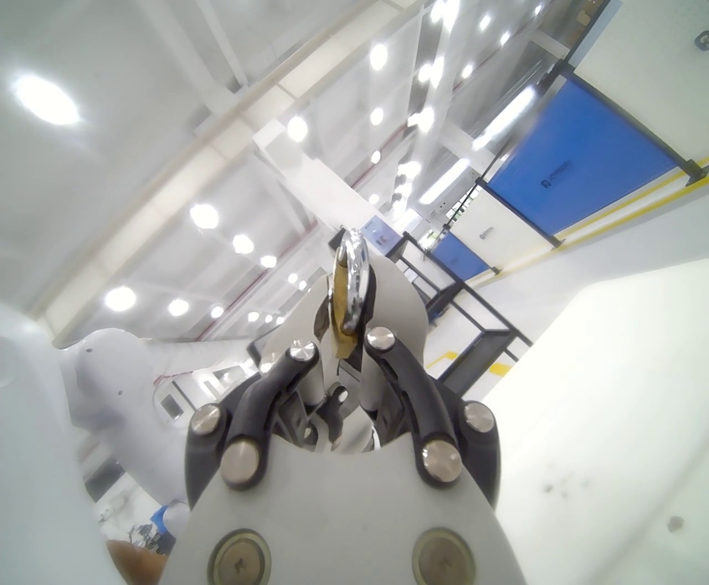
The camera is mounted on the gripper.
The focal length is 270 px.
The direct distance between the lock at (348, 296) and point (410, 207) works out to 6.2 metres.
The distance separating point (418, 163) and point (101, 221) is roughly 4.8 metres.
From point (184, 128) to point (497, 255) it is 4.0 metres.
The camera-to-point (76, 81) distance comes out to 1.7 metres.
